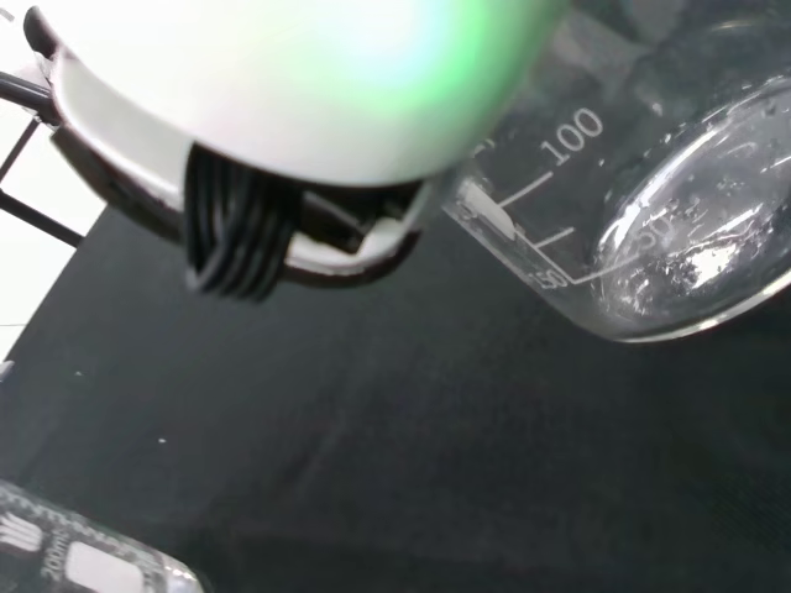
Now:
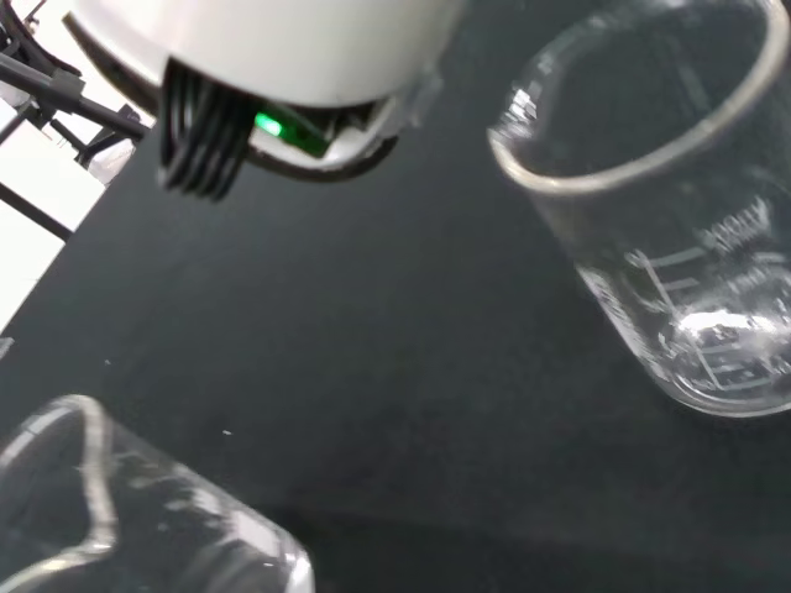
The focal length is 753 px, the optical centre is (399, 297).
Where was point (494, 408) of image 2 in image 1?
[453, 373]
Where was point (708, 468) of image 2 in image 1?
[754, 428]
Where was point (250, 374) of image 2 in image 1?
[198, 369]
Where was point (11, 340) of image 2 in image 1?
[12, 362]
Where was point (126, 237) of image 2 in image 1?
[117, 240]
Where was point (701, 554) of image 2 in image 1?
[747, 574]
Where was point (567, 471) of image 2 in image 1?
[543, 452]
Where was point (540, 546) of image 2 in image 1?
[503, 571]
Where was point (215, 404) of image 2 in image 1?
[162, 408]
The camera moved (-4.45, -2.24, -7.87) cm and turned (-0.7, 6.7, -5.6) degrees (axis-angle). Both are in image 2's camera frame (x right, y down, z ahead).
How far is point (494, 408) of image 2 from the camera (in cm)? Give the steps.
Match in image 1: (453, 373)
Lens distortion: small
Corrected for the turn = (453, 373) rotated by (0.7, -6.7, 5.6) degrees = (358, 364)
Shift in x = 358 - 494 = -136 px
Pixels from centre = 358 - 399 = -41 px
Depth = (focal length · move right - pixels from centre · move ahead) / shift = (753 · (-4.45) - (-41) · (-7.87)) / (-136) = (-3350.85 - 322.67) / (-136) = -3673.52 / (-136) = 27.0 cm
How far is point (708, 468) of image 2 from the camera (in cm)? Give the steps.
Match in image 1: (754, 428)
Lens distortion: small
Corrected for the turn = (754, 428) rotated by (0.7, -6.7, 5.6) degrees = (638, 441)
Shift in x = 638 - 708 = -70 px
Pixels from centre = 638 - 399 = 239 px
Depth = (focal length · move right - pixels from centre · move ahead) / shift = (753 · (-4.45) - 239 · (-7.87)) / (-70) = (-3350.85 - (-1880.93)) / (-70) = -1469.92 / (-70) = 21.0 cm
